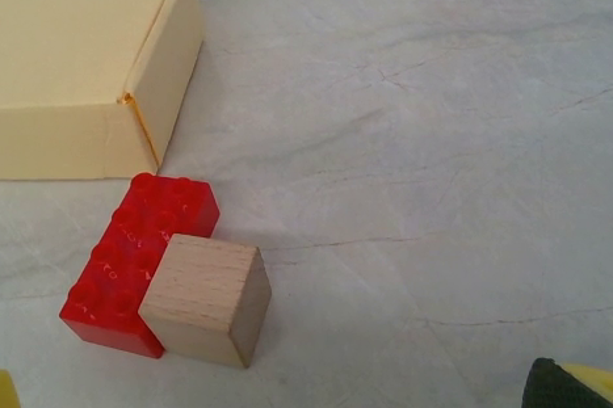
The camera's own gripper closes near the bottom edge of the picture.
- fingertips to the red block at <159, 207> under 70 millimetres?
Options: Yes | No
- No
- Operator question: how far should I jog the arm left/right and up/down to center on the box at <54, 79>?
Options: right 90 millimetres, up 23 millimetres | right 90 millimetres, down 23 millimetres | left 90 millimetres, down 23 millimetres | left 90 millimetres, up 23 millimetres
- left 90 millimetres, up 23 millimetres
